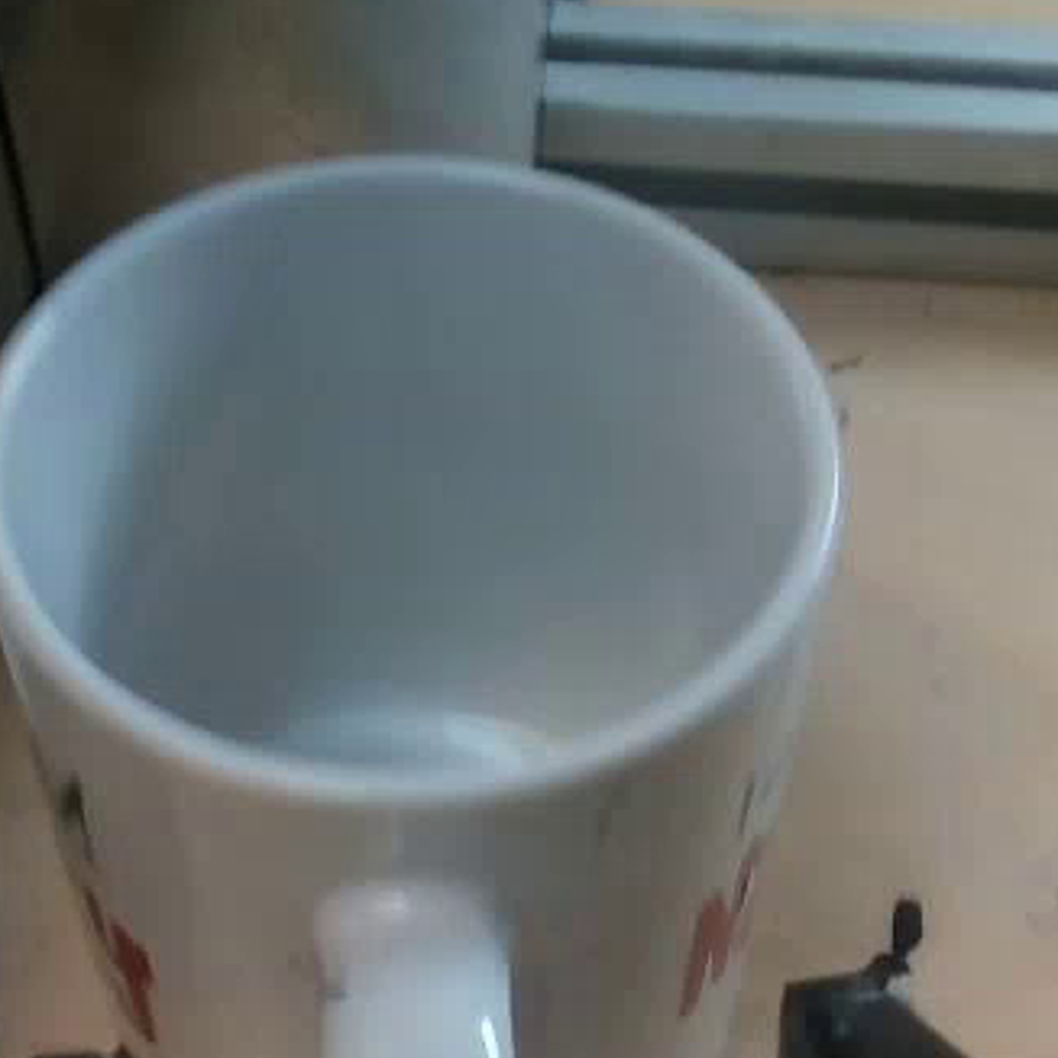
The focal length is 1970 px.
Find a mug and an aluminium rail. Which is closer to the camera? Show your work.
Mug: at (409, 645), depth ≈ 26.1 cm
Aluminium rail: at (972, 127), depth ≈ 31.8 cm
Depths: 26.1 < 31.8
Answer: mug
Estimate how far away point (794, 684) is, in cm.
18.5
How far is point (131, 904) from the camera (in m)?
0.191
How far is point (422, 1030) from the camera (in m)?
0.164
